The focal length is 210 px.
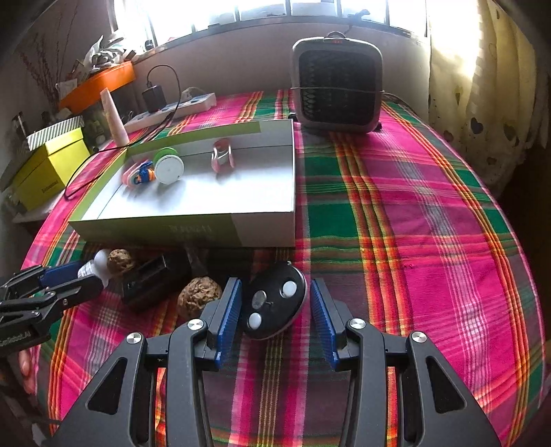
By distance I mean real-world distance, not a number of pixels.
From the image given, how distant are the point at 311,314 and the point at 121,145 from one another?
1.591 ft

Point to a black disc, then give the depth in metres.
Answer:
(273,302), 0.105 metres

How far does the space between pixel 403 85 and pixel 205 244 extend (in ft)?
2.160

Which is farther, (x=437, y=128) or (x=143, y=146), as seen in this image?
(x=437, y=128)

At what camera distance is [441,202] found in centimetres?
16.1

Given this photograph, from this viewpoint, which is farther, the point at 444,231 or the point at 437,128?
the point at 437,128

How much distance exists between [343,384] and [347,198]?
5.63 inches

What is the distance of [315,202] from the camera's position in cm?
17.6

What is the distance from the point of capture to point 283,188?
18.9cm

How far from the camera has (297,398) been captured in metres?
0.087

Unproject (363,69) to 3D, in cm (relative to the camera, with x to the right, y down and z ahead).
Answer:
(10.5, -18.8, 17.9)

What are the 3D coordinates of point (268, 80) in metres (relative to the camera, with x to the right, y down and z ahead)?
(-0.014, -0.419, 0.486)

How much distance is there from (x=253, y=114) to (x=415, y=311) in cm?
36.7

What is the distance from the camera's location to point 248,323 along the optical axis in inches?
4.09

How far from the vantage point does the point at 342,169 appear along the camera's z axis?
7.97 inches

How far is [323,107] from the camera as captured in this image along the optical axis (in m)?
0.230

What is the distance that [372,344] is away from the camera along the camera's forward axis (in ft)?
0.209

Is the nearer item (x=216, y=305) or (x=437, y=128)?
(x=216, y=305)
